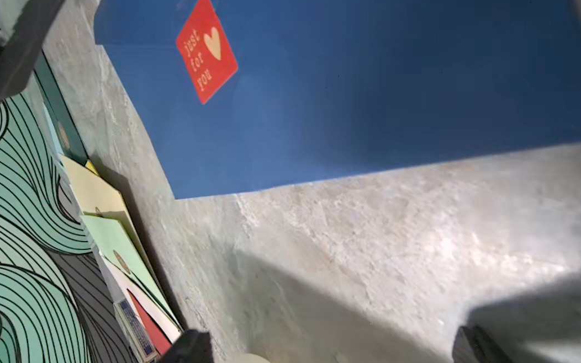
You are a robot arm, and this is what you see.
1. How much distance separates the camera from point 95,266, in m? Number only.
0.753
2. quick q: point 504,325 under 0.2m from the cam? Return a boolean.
true
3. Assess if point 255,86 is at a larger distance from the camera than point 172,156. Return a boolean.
false
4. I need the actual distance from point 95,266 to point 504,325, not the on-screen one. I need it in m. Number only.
0.790
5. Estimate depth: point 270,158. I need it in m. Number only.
0.130
